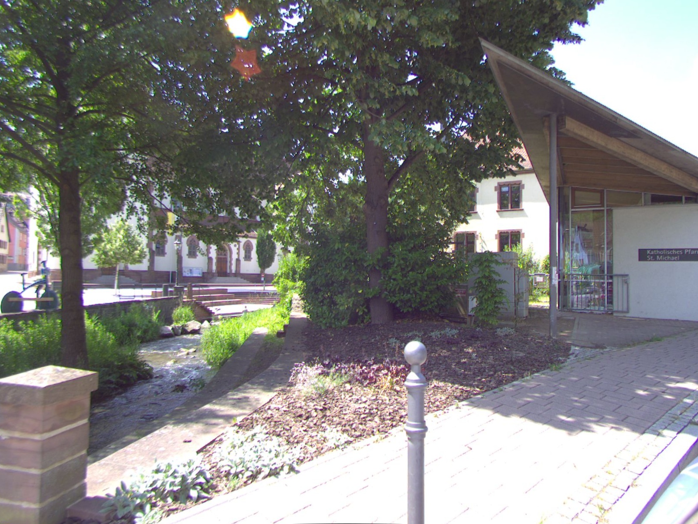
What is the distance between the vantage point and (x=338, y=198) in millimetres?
15228

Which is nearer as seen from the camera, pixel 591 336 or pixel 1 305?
pixel 591 336

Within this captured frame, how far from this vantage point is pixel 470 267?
935cm

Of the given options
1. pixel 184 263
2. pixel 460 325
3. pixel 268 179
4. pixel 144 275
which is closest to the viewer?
pixel 460 325

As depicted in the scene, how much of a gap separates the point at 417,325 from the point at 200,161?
666cm

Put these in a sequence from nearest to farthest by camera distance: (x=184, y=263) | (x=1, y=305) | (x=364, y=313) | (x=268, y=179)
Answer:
(x=364, y=313)
(x=268, y=179)
(x=1, y=305)
(x=184, y=263)

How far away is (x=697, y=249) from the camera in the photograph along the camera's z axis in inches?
438

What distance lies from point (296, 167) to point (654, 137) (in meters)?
9.51

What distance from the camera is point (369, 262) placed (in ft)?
31.3

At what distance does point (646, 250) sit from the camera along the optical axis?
11657 mm

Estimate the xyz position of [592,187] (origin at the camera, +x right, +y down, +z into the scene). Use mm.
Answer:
(7055, -2082, 12552)

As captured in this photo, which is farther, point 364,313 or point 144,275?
point 144,275

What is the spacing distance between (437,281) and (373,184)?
267 cm

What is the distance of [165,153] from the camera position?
1240cm

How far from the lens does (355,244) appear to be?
32.8ft

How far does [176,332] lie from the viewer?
865 inches

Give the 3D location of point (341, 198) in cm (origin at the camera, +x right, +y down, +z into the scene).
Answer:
(-26, -211, 1504)

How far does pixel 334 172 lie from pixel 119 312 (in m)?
12.7

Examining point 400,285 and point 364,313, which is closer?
point 400,285

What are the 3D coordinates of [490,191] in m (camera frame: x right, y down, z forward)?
(10.03, -4.84, 30.62)

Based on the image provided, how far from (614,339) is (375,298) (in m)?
4.68

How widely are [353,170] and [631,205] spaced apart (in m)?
8.19

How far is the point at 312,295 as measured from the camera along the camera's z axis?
11.5 m
